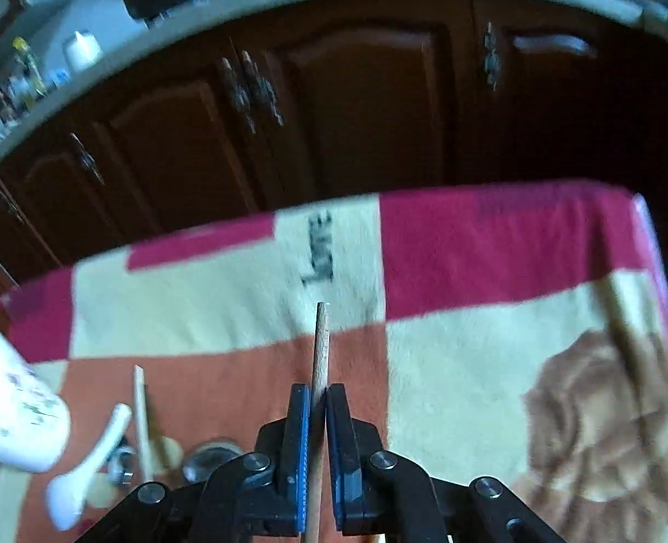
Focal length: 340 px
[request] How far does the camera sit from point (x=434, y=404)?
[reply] 19.5 cm
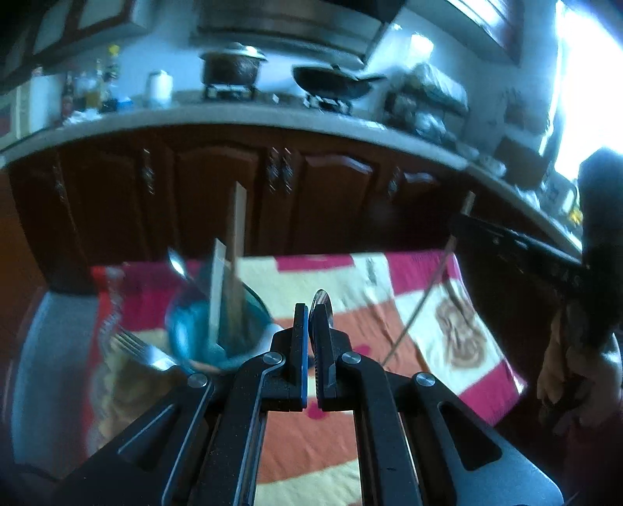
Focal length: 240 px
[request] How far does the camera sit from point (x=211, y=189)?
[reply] 68.4 cm
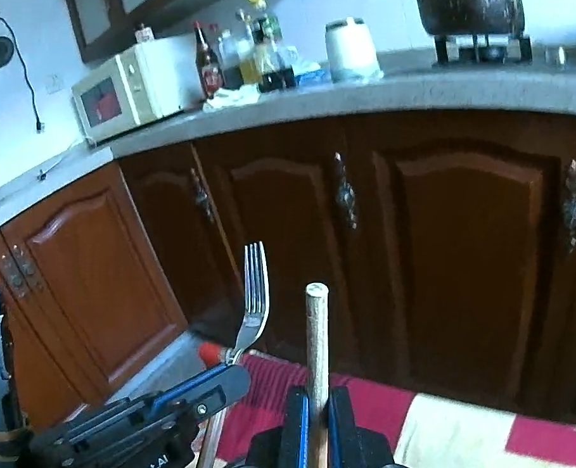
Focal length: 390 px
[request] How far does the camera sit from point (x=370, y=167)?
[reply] 65.7 cm
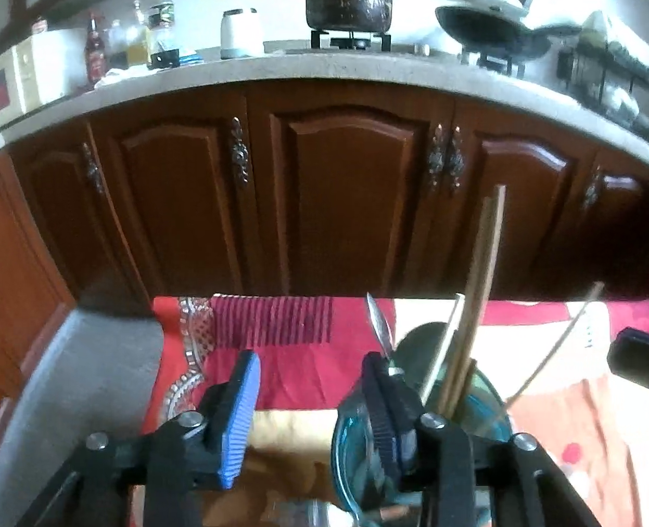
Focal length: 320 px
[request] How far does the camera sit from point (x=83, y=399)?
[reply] 74.4 cm
